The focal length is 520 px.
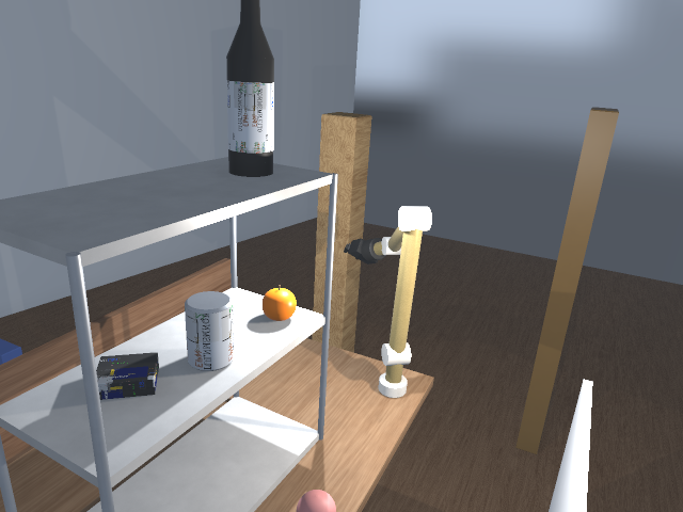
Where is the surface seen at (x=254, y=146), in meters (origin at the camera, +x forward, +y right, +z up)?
(0.844, -0.142, 0.179)

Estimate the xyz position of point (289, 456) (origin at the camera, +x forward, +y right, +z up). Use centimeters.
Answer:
(105.2, -10.6, -40.9)

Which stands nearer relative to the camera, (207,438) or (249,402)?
(207,438)

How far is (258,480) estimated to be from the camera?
38.86 inches

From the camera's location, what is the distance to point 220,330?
2.627 ft

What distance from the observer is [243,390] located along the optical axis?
50.14 inches

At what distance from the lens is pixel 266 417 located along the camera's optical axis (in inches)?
45.66

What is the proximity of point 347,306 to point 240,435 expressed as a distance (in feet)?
3.73

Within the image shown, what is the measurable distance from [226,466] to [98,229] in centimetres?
63.0

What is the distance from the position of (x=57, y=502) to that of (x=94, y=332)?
14.36 inches

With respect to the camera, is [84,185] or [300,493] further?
[300,493]

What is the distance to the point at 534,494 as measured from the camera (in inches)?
85.64

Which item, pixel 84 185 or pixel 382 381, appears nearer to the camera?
pixel 84 185

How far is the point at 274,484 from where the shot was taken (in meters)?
0.99

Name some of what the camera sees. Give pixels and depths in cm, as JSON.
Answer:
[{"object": "can", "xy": [209, 331], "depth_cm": 79.3}, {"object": "box", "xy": [127, 376], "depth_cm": 75.2}]

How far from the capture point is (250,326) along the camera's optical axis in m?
0.96

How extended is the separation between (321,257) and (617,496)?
1616 millimetres

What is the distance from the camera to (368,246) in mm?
1547
